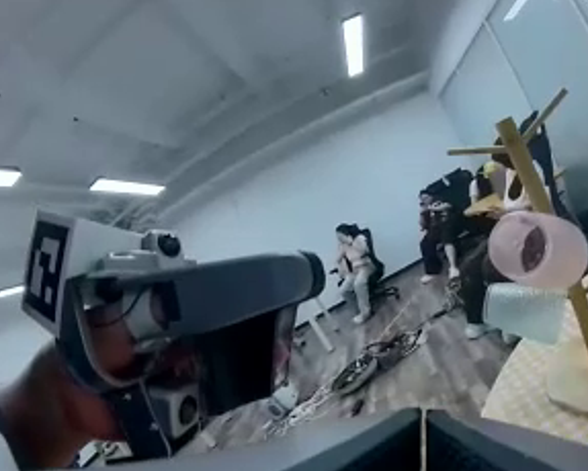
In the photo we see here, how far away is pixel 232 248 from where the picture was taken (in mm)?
5210

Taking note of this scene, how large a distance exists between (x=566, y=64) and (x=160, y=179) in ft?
18.008

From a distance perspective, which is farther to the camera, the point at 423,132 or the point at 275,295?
the point at 423,132

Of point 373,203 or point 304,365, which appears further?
point 373,203

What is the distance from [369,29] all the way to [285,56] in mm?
1204

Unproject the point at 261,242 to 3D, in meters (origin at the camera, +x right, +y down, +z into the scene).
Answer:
(-0.510, 0.109, 5.095)

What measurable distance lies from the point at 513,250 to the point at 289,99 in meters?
5.071

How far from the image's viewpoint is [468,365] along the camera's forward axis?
1.583m

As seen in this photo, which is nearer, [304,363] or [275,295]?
[275,295]

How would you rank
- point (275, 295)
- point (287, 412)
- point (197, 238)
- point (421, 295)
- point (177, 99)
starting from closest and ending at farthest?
1. point (275, 295)
2. point (287, 412)
3. point (421, 295)
4. point (177, 99)
5. point (197, 238)

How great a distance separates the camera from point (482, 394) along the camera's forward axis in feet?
4.158

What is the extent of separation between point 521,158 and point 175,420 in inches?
14.03

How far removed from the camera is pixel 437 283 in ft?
11.088

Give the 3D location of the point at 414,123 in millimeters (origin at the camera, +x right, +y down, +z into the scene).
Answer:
(1812, -1846, 4606)

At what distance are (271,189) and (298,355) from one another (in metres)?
2.561

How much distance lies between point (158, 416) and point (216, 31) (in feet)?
13.500

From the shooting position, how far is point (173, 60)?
3.612 meters

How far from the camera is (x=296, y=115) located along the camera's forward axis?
4877mm

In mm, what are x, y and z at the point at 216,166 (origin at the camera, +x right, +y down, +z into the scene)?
(-1234, -1055, 5137)

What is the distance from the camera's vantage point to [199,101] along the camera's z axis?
14.967 ft

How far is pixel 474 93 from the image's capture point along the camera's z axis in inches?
128.00

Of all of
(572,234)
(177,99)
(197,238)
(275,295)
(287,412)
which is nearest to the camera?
(275,295)

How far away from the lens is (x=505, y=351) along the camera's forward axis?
1.461 metres
